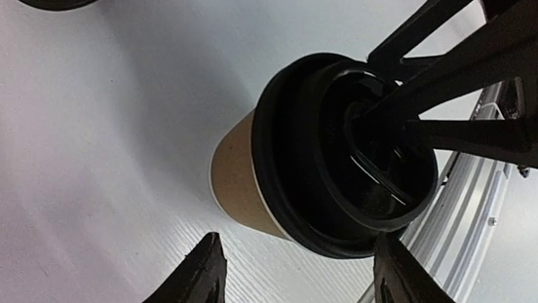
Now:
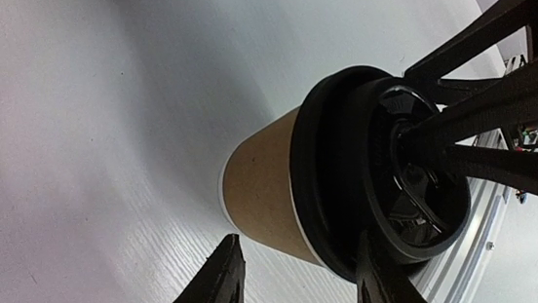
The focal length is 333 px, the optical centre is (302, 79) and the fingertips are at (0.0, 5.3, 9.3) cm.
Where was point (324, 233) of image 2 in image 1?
[287, 212]
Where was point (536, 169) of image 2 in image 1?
[497, 136]
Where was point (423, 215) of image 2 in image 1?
[385, 189]
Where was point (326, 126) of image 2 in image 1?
[282, 110]
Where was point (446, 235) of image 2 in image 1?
[411, 207]
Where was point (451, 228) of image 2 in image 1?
[416, 200]
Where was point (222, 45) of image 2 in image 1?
[205, 45]
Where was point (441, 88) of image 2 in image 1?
[403, 66]
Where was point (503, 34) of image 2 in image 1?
[456, 9]
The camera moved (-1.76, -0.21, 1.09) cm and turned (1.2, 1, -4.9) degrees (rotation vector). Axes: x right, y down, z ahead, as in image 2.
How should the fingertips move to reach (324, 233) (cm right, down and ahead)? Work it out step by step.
Same point in image 1: (287, 212)
Lens distortion: too large to triangulate
Depth by eye: about 9.6 cm
Right of the camera: about 0.7 cm
Down from the camera: about 4.8 cm
Offset = (right, down, depth) - fingertips = (0.7, 4.8, 9.6) - (0.0, 5.3, 9.3) = (0.7, -0.5, 0.3) cm
Would closing now pinch that exact spot? yes
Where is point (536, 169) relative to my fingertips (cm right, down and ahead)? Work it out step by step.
Same point in image 1: (497, 136)
Lens distortion: too large to triangulate
Depth by eye: about 9.6 cm
Right of the camera: about 8.4 cm
Down from the camera: about 3.2 cm
Offset = (right, down, depth) - fingertips = (8.4, 3.2, 9.6) - (0.0, 5.3, 9.3) = (8.4, -2.1, 0.3) cm
Would closing now pinch that exact spot? no
